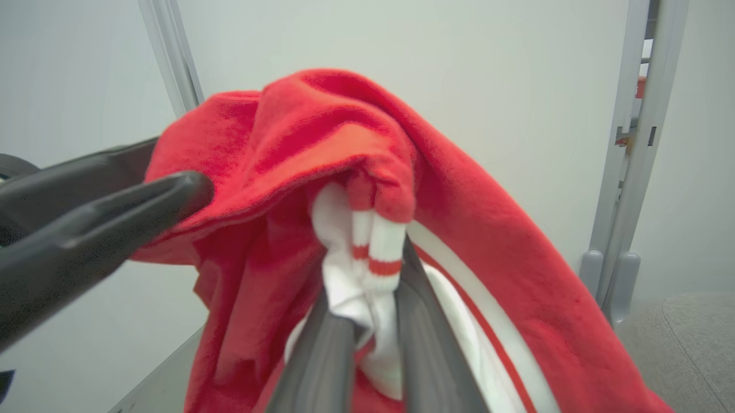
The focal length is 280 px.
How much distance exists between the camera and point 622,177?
1.637 feet

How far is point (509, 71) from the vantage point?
49.7cm

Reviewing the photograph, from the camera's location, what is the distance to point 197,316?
69.0 centimetres

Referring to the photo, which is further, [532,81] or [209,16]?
[209,16]

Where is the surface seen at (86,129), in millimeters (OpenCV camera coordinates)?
(-513, -136, 487)

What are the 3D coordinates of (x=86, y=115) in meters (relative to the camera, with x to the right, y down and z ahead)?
(-0.513, -0.163, 0.486)

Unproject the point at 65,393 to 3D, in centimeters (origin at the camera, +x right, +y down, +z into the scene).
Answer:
(-53.7, 33.6, 45.6)

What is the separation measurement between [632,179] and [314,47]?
658 millimetres

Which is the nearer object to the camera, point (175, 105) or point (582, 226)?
point (582, 226)

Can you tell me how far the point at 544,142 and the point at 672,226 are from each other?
278 mm

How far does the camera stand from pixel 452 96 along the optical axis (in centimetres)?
54.1

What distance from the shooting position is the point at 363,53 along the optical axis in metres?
0.560

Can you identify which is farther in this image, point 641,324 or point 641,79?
point 641,79

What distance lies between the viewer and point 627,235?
1.718 feet

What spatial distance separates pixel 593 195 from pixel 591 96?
18.1 centimetres

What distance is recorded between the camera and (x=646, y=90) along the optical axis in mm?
444

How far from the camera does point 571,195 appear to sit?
535mm

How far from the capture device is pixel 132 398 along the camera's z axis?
552mm

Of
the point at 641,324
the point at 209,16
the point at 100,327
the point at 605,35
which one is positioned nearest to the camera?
the point at 641,324

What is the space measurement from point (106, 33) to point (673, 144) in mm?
1052

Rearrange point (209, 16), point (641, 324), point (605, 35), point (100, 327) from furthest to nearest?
point (209, 16), point (100, 327), point (605, 35), point (641, 324)

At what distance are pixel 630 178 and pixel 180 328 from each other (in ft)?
3.246

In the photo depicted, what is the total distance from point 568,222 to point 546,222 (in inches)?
1.53
